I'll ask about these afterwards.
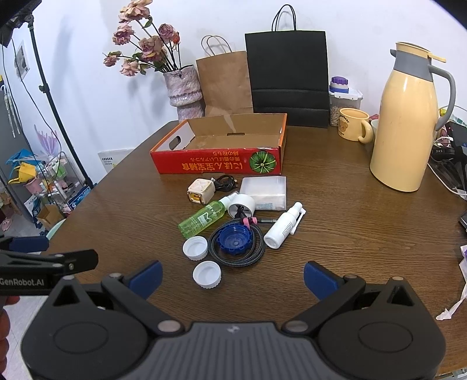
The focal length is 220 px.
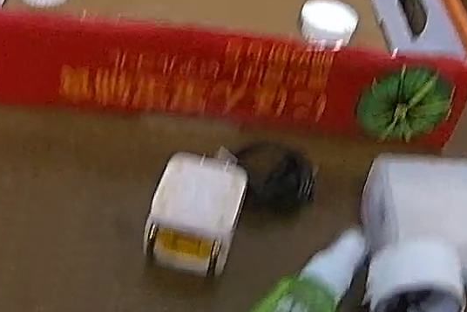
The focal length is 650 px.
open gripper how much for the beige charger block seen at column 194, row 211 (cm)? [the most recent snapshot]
Roughly 4.1 cm
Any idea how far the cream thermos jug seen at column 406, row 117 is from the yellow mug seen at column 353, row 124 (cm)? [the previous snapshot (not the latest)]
Roughly 25.2 cm
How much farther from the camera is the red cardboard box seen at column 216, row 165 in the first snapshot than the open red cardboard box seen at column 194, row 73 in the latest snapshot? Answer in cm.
13.8 cm
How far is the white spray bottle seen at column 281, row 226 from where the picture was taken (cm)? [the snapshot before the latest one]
Roughly 33.3 cm
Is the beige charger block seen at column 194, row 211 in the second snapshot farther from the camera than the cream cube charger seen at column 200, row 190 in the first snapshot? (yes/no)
No
